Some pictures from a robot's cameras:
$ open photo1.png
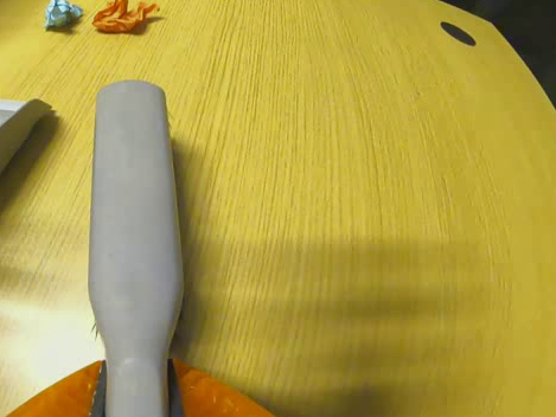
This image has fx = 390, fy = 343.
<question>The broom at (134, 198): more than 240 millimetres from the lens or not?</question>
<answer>Nope</answer>
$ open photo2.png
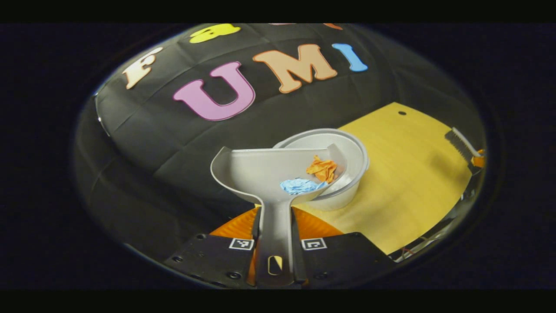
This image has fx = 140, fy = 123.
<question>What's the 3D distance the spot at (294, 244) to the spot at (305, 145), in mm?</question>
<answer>273</answer>
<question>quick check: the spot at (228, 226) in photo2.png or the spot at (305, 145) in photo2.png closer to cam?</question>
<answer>spot at (228, 226) in photo2.png</answer>
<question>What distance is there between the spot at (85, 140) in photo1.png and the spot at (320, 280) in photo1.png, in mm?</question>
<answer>171</answer>
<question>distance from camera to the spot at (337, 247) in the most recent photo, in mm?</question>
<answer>61</answer>
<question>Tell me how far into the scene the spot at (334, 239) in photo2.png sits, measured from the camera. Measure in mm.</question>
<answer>69</answer>
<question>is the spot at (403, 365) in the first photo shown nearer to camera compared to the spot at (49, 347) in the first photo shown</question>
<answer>Nope</answer>
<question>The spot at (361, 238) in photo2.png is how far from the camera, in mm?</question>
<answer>64</answer>
